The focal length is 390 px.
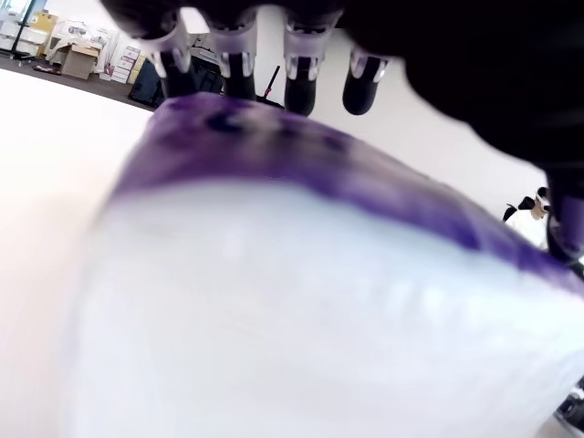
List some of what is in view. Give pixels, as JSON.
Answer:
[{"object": "pack", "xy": [301, 302]}]

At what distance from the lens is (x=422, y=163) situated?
369.2 cm

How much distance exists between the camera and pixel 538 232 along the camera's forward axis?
2282 mm
